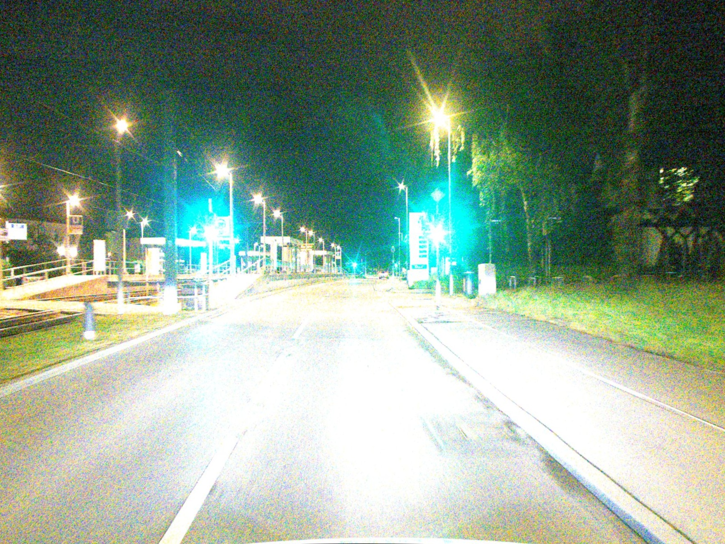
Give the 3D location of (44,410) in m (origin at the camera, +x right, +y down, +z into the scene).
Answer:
(-3.19, 1.33, 7.33)

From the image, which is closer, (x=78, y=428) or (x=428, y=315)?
(x=78, y=428)

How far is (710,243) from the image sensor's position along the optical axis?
34217 millimetres

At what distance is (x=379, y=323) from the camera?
18676 mm

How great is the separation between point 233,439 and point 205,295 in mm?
16208

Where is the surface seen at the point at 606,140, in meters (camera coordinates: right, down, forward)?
(8.65, -4.46, 26.01)

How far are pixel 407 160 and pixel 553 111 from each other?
18240mm

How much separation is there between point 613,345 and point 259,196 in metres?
31.5

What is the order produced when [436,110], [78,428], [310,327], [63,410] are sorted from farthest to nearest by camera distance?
[436,110] > [310,327] > [63,410] > [78,428]

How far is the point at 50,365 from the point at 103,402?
2308 millimetres

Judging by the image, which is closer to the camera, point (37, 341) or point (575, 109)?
point (37, 341)

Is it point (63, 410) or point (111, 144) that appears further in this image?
point (111, 144)

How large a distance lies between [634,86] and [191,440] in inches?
553

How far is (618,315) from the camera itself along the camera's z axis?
45.1 feet

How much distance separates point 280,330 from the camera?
53.9ft

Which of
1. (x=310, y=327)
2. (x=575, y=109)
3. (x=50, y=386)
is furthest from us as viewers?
(x=575, y=109)

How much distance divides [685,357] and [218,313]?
14293mm

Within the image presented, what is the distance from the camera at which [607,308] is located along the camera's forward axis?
14554 millimetres

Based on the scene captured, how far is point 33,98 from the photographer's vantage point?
64.0ft

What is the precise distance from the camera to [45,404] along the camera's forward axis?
759 centimetres

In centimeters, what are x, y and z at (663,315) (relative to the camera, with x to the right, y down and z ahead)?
(481, 66, 1171)

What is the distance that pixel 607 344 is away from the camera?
12.5 m

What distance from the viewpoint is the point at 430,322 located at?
717 inches
